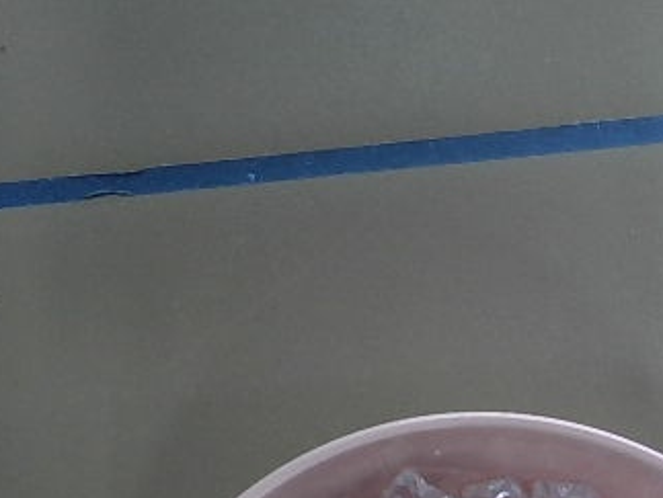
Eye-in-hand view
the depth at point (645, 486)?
~25.8 centimetres

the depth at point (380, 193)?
~35.4 centimetres

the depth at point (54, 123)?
~36.6 centimetres

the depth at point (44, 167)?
~36.4 centimetres

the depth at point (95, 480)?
~34.4 centimetres

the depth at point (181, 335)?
~35.1 centimetres

